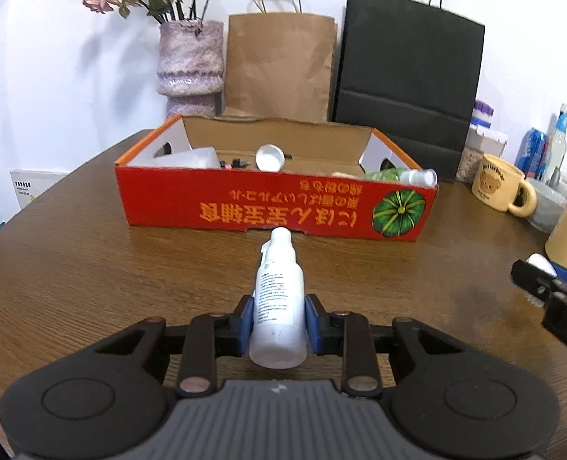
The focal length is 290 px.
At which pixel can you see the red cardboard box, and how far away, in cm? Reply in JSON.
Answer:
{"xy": [274, 208], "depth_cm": 27.3}

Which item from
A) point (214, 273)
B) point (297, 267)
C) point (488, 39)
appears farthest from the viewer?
point (488, 39)

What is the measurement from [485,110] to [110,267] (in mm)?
634

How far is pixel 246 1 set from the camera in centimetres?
45.1

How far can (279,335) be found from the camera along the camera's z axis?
0.401 feet

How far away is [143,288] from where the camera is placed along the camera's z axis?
0.701 feet

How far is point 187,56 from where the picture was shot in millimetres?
420

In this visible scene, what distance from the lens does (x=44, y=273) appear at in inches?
8.09

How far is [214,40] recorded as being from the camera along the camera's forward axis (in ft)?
1.41

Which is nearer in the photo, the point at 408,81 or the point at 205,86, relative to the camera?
the point at 408,81

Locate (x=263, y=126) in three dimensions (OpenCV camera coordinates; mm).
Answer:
(-32, -169, 446)

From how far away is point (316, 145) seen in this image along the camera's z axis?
465 millimetres

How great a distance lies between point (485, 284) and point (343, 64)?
15.51 inches

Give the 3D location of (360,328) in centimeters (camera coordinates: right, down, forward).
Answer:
(2.6, 3.4, 9.2)

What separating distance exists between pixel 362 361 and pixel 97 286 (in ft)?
0.74

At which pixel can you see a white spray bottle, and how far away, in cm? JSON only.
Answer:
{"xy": [279, 293], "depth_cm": 14.1}

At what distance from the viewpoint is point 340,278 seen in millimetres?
249

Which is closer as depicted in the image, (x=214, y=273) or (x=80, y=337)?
(x=80, y=337)

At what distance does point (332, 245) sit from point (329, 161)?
9.33 inches
